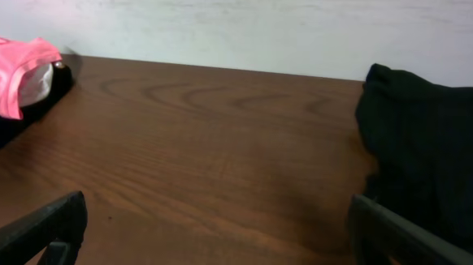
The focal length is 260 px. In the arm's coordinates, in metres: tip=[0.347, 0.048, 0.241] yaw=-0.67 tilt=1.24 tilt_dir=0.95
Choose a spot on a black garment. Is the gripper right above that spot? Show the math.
Black garment: pixel (416, 114)
Where the gripper would land: below the picture
Error right in the picture ≈ 0.263 m
Error up in the picture ≈ 0.238 m
Picture right, in the arm's axes = (cos(yaw), sin(yaw)) = (cos(-0.67), sin(-0.67)) = (0.784, -0.621)
Picture up, in the arm's axes = (-sin(yaw), cos(yaw)) = (0.621, 0.784)
Move = error right × picture right + error up × picture up = 0.263 × (0.784, -0.621) + 0.238 × (0.621, 0.784) = (0.354, 0.023) m
New position = tip + move = (0.347, 0.048) + (0.354, 0.023) = (0.701, 0.071) m
Length of the move = √(0.354² + 0.023²) = 0.355 m
Lined up (within 0.02 m)? 0.355 ≥ 0.02, so no
